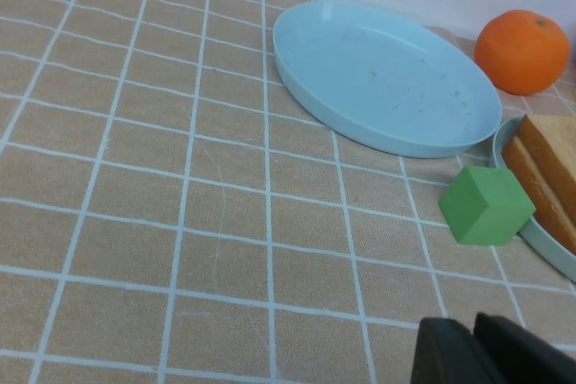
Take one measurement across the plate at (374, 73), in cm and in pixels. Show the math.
True span ~ 18.1 cm
Edges: (273, 31), (494, 132)
Span in the image = sqrt((494 - 273)**2 + (132 - 31)**2) = 243 px
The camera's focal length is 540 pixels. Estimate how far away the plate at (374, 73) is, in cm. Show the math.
Depth = focal length * true span / span in the image = 540 * 18.1 / 243 = 40.2 cm
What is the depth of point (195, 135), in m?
0.330
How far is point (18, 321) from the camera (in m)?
0.220
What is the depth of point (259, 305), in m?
0.258
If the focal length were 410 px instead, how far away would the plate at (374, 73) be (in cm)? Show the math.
Depth = focal length * true span / span in the image = 410 * 18.1 / 243 = 30.5 cm
